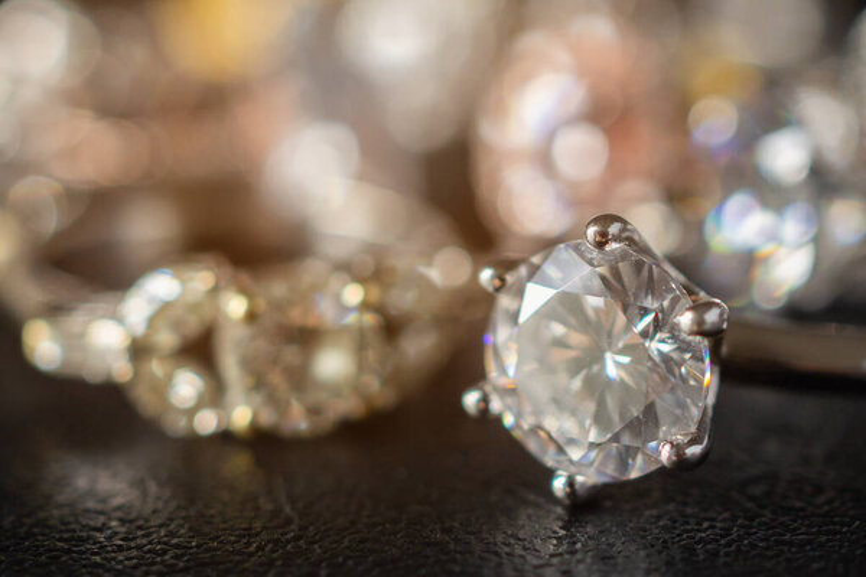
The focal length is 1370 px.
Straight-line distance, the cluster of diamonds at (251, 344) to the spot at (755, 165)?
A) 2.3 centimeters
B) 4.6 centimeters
A) 2.3 centimeters
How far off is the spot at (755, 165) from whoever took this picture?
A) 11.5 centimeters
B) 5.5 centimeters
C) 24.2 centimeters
B) 5.5 centimeters
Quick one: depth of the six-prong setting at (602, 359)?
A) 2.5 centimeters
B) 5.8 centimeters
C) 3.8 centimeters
C) 3.8 centimeters
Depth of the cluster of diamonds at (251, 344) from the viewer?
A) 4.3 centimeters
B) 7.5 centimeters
A) 4.3 centimeters
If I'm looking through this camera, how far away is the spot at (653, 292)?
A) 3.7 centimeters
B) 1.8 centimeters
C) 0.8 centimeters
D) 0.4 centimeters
A) 3.7 centimeters
